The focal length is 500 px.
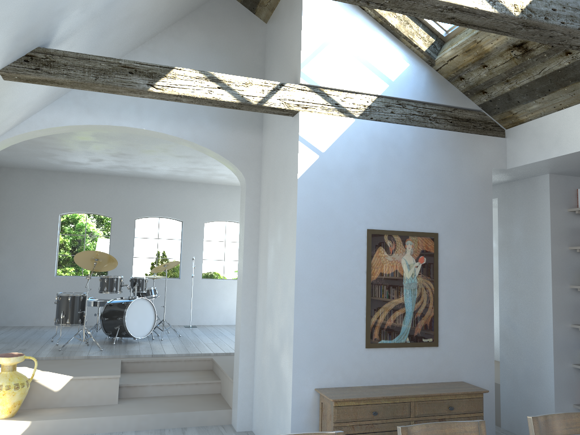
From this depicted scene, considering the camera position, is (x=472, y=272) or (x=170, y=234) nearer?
(x=472, y=272)

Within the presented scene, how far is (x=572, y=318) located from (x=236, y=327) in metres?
3.52

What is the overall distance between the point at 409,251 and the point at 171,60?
318 centimetres

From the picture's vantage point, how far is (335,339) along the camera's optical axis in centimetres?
432

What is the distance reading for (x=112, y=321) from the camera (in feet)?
25.1

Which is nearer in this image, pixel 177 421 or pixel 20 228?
pixel 177 421

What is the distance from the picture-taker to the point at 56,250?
31.5 feet

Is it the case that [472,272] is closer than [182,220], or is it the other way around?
[472,272]

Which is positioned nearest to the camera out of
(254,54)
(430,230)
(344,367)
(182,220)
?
(344,367)

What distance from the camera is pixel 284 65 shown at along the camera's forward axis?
16.3ft

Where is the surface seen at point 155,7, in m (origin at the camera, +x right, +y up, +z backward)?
(-1.25, 1.96, -4.68)

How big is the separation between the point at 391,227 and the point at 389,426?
1.68 meters

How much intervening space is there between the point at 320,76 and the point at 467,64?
1354mm

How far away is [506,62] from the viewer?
4307mm

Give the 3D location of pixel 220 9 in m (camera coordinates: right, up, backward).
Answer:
(-0.77, 2.32, -5.59)

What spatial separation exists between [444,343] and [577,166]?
7.01ft

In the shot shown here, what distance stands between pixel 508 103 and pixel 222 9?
10.5 ft

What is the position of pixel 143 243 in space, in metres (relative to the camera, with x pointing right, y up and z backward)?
(-2.98, -0.52, -10.18)

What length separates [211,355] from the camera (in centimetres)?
697

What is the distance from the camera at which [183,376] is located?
633 cm

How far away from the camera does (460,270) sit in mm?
4776

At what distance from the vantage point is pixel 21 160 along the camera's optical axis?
28.5 feet

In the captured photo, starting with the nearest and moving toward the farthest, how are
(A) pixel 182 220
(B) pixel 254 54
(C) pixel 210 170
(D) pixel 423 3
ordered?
(D) pixel 423 3 < (B) pixel 254 54 < (C) pixel 210 170 < (A) pixel 182 220
